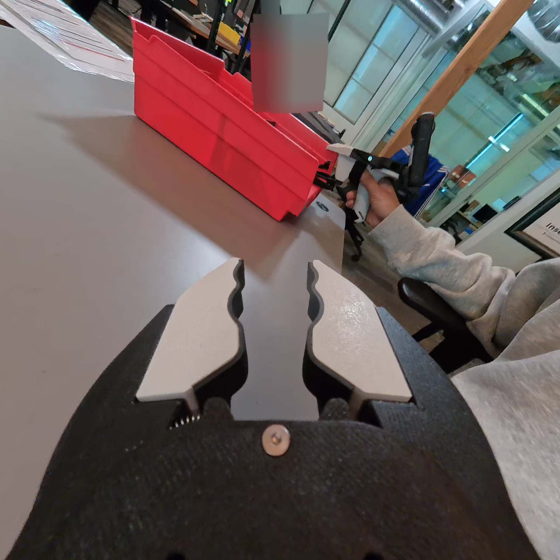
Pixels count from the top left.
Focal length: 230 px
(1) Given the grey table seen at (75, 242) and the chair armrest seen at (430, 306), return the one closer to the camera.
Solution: grey table
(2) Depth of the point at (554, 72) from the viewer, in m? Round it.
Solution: 2.85
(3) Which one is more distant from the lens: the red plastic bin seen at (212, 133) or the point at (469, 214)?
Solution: point at (469, 214)
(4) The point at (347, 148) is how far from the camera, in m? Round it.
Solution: 0.42
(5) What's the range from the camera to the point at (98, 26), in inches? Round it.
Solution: 116
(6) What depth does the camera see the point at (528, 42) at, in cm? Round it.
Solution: 271
